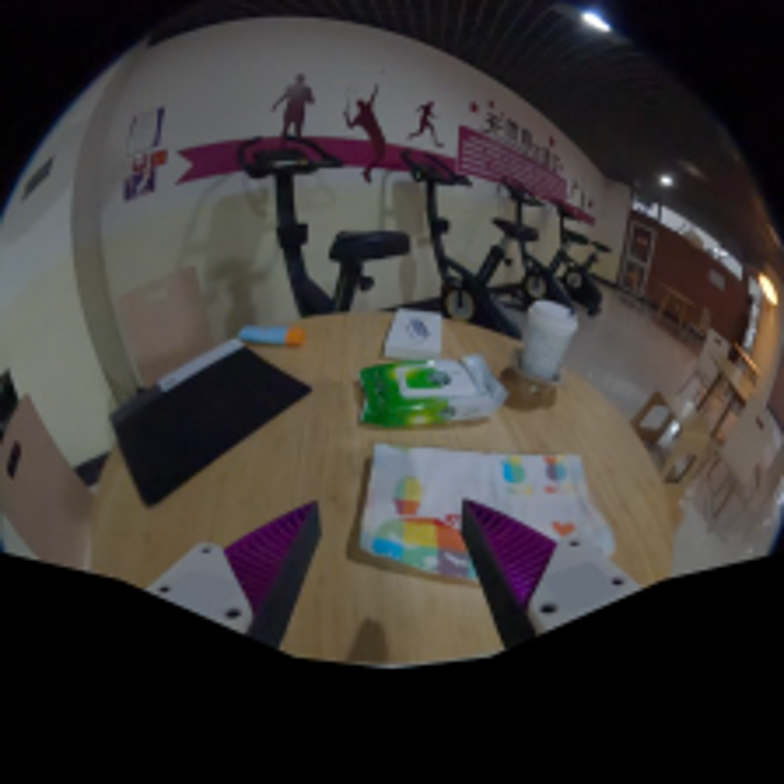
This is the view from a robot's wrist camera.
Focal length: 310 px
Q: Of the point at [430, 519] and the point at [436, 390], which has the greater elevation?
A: the point at [436, 390]
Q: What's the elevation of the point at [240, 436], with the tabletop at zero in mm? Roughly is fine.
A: roughly 0 millimeters
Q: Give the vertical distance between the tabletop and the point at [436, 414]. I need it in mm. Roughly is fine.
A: roughly 18 millimeters
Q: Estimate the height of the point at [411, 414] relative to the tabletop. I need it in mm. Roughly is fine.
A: roughly 19 millimeters
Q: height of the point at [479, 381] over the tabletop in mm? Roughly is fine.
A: roughly 41 millimeters
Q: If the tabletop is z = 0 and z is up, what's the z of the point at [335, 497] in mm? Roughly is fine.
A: roughly 0 millimeters
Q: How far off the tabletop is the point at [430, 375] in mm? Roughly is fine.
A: roughly 40 millimeters
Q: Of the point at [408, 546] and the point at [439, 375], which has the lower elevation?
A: the point at [408, 546]
